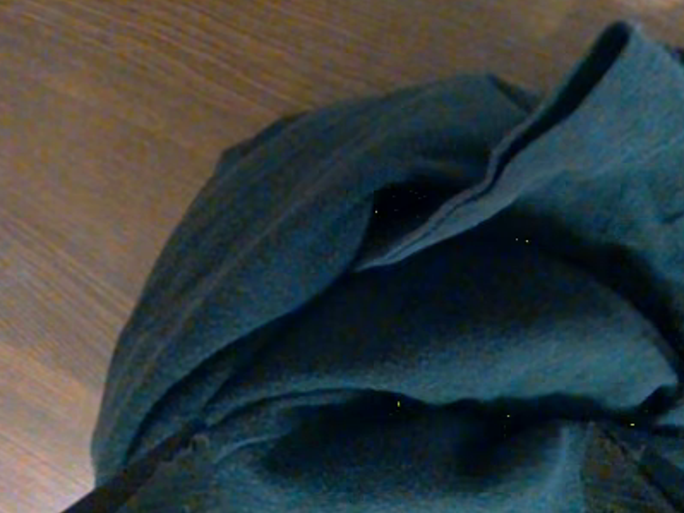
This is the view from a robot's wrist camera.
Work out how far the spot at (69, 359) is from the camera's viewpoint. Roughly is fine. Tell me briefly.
In this image, the depth of the spot at (69, 359) is roughly 32 cm.

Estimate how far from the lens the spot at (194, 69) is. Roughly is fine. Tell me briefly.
The distance between the lens and the spot at (194, 69) is 28 cm.

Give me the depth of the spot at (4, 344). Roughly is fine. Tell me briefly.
The estimated depth of the spot at (4, 344) from the camera is 33 cm.

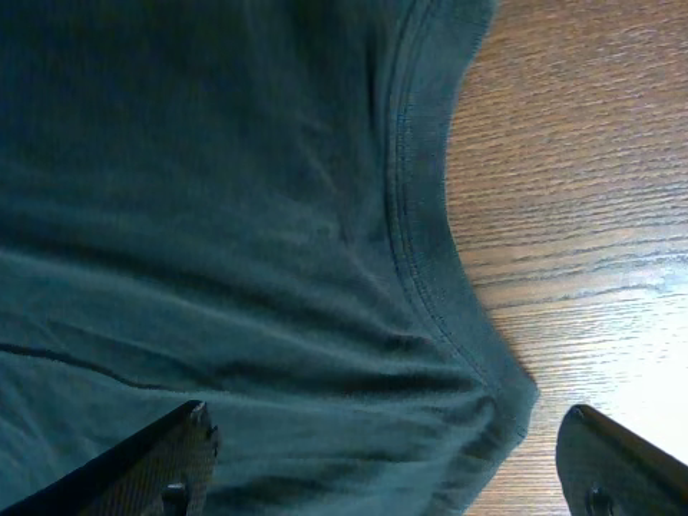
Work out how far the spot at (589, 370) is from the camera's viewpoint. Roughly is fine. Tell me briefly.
In this image, the depth of the spot at (589, 370) is roughly 19 cm.

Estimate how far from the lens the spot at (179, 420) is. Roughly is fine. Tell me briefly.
The distance between the lens and the spot at (179, 420) is 8 cm.

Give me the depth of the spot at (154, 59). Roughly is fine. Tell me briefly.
The estimated depth of the spot at (154, 59) from the camera is 19 cm.

